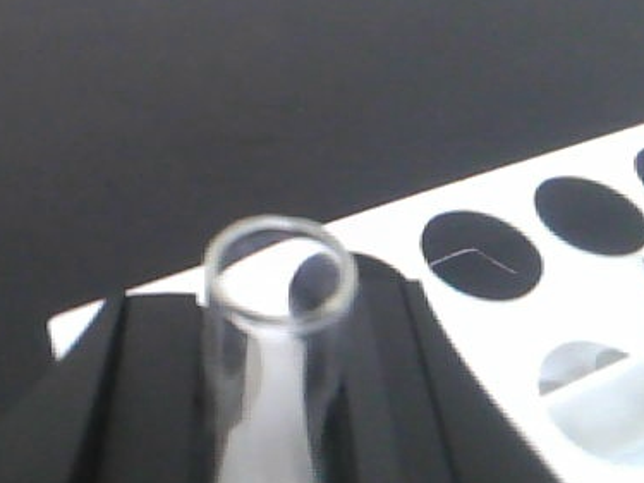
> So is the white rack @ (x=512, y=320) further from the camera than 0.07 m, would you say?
yes
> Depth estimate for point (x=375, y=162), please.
0.34 m from the camera.
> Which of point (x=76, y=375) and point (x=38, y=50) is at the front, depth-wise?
Point (x=76, y=375).
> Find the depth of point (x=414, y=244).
Estimated at 0.18 m.
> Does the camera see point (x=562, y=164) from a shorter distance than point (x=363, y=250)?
no
